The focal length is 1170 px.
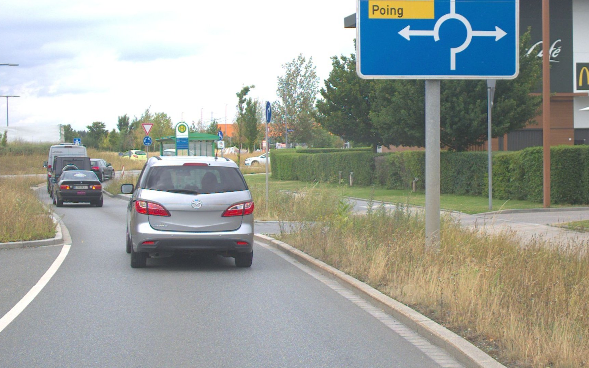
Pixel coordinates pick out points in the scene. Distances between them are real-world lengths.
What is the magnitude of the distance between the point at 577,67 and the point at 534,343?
49.4 metres

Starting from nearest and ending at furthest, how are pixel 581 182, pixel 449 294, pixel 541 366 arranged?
pixel 541 366
pixel 449 294
pixel 581 182

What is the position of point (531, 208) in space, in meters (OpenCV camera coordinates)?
(6.12, 0.62, 30.17)

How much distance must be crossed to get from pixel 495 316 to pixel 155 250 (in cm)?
690

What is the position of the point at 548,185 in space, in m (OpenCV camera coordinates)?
(6.85, 0.04, 31.54)

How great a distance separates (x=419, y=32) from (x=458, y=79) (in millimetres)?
919

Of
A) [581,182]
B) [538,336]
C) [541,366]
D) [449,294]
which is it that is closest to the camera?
[541,366]

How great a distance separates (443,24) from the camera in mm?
17606

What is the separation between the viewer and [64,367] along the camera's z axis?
878 centimetres

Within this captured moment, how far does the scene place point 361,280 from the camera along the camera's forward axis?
47.2 ft

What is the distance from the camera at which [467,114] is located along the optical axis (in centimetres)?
3728

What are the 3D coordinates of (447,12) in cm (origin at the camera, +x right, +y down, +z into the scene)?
(231, -258, 1764)

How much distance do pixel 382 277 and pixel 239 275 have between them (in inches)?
122

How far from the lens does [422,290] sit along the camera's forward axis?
1234 centimetres

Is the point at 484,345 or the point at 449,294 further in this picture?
the point at 449,294

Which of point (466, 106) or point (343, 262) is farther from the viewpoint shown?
point (466, 106)

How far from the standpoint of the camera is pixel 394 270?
13898mm

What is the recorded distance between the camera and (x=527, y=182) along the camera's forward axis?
33700 millimetres

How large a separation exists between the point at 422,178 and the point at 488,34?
2535cm

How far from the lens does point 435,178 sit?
4059cm

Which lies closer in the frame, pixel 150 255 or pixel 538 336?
pixel 538 336

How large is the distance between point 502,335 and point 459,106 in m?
28.4

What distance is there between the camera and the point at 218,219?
15.8 meters
